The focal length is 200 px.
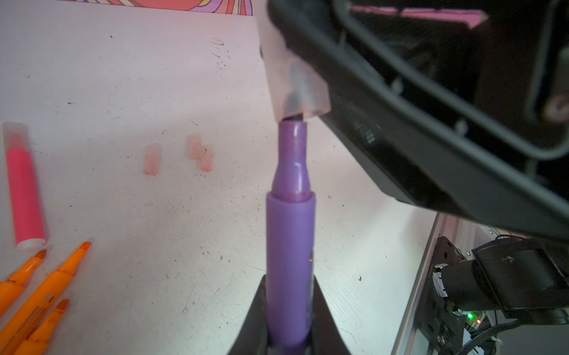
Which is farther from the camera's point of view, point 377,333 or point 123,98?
point 123,98

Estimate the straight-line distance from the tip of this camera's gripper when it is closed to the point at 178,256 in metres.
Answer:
0.170

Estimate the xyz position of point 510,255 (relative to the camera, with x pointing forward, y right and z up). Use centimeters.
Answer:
(24.8, 27.9, -9.5)

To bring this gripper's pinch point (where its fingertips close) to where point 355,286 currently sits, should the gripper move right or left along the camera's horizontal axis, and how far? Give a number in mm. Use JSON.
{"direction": "right", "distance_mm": 97}

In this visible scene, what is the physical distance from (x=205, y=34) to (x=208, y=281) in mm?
476

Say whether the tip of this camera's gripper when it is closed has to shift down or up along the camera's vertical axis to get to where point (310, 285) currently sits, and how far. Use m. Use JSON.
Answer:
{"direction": "up", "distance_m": 0.020}

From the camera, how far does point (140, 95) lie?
299mm

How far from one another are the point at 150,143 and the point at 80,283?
6.17 inches

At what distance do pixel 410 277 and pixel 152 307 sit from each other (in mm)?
359

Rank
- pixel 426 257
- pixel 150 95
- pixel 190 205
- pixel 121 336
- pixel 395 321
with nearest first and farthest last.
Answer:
pixel 121 336 → pixel 190 205 → pixel 395 321 → pixel 150 95 → pixel 426 257

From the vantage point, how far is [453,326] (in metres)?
0.296

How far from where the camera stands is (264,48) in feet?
0.170

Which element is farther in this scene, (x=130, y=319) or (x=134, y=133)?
(x=134, y=133)

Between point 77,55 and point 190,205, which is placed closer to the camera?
point 190,205

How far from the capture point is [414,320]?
0.941 feet

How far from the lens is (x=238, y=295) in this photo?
21.8 centimetres

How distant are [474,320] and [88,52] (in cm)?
73.2

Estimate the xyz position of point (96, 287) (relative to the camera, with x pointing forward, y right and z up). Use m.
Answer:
(0.177, -0.169, -0.095)

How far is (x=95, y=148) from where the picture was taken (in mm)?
235

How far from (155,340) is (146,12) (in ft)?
1.740

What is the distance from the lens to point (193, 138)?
0.295m

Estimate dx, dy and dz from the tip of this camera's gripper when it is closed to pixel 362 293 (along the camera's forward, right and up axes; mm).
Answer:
(184, 106, -105)

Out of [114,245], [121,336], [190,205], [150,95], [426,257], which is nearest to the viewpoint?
[121,336]

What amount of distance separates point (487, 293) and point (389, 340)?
14.3 cm

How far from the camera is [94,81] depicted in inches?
11.02

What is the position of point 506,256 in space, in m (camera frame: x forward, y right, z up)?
(0.250, 0.277, -0.097)

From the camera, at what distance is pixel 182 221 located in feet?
0.765
